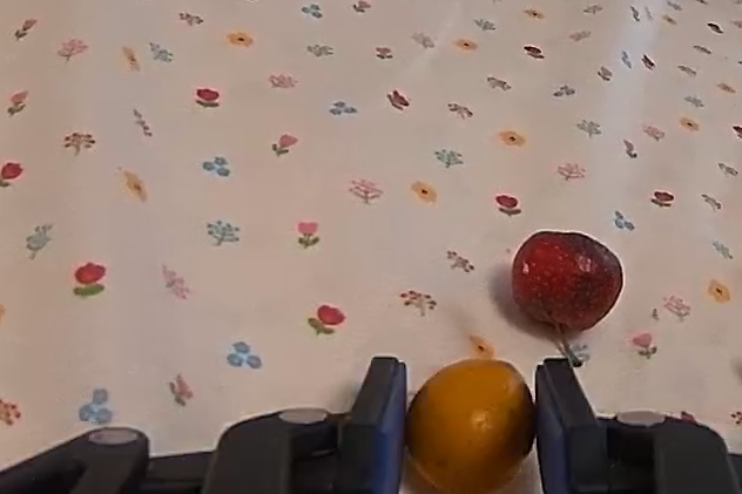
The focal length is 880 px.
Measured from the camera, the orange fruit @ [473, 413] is 14 cm away.
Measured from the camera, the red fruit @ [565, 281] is 19 cm away.
